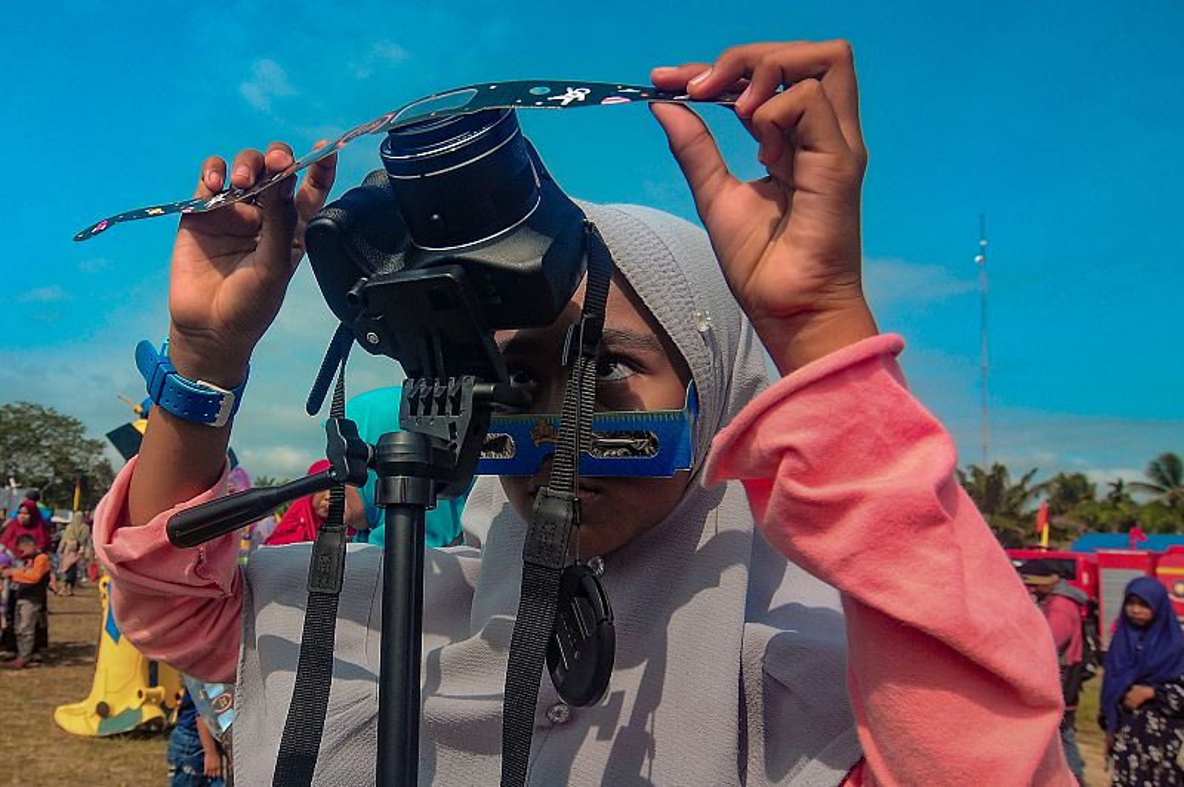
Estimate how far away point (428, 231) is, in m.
0.956
